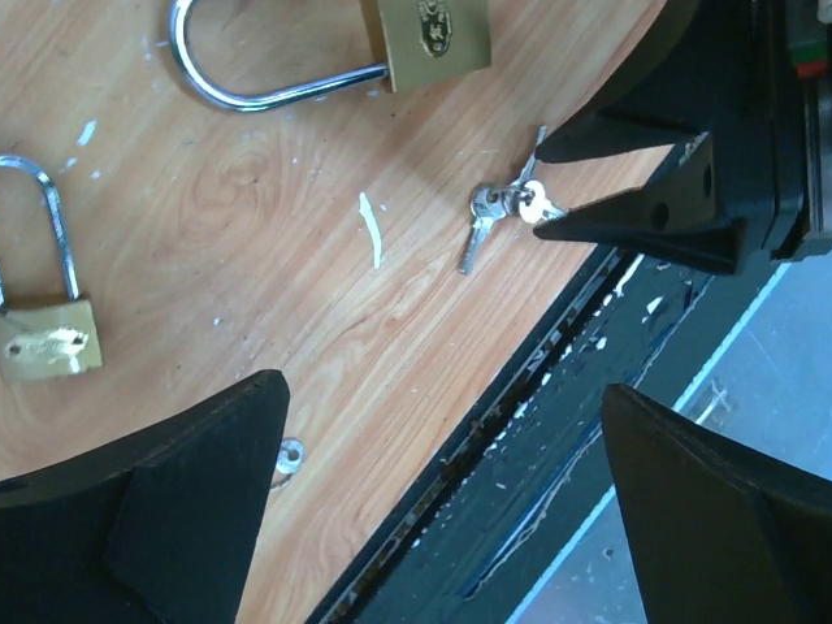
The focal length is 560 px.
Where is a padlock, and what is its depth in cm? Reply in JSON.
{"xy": [43, 332], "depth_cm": 18.5}
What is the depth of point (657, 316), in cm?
35.3
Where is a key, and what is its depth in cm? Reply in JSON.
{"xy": [486, 207], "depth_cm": 26.2}
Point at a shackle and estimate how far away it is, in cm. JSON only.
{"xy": [0, 161], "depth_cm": 17.1}
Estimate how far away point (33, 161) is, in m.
0.175
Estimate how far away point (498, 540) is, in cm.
35.4
